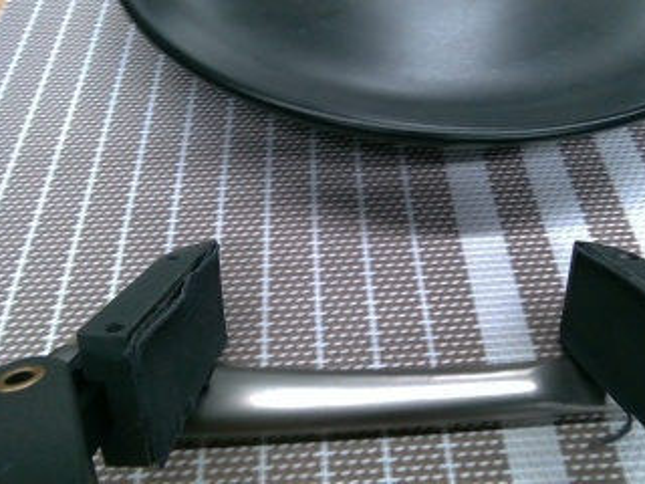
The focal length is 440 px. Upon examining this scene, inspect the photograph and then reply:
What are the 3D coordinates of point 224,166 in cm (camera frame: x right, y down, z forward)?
(-2.8, -2.2, 12.9)

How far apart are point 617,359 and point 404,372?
0.038 m

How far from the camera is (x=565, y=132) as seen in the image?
9.1cm

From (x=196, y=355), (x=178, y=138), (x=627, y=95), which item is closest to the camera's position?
(x=196, y=355)

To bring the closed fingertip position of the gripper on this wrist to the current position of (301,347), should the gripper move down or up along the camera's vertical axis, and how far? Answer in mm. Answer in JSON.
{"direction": "down", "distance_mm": 17}

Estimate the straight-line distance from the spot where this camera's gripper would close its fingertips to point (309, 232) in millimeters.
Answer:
23

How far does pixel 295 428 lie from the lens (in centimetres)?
8.2

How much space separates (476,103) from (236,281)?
7.8 centimetres

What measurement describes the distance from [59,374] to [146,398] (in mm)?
11

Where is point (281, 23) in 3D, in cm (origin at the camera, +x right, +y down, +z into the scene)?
(-1.3, -7.2, 14.5)

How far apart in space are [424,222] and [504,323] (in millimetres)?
32

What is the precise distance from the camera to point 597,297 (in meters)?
0.075

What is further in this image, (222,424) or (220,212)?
(220,212)

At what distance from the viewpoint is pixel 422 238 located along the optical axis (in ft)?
0.368

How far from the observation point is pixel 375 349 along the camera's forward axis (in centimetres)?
10.0

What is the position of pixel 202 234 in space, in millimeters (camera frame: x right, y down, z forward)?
(-32, -2, 118)

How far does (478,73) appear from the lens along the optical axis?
127 millimetres

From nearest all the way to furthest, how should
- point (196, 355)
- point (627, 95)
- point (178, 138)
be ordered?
point (196, 355) → point (627, 95) → point (178, 138)

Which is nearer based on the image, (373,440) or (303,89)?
(373,440)

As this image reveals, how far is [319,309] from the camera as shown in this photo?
10.6cm

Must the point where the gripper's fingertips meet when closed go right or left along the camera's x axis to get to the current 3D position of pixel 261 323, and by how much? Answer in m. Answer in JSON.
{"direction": "left", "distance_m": 0.032}

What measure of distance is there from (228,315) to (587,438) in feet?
0.273

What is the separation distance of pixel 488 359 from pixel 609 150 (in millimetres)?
74

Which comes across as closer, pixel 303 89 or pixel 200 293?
pixel 200 293

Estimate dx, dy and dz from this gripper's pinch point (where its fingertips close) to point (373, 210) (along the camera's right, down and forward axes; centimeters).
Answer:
(-0.4, -1.6, 0.5)

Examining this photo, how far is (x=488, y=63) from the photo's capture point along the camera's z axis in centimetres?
13.0

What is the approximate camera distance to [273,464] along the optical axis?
0.084 meters
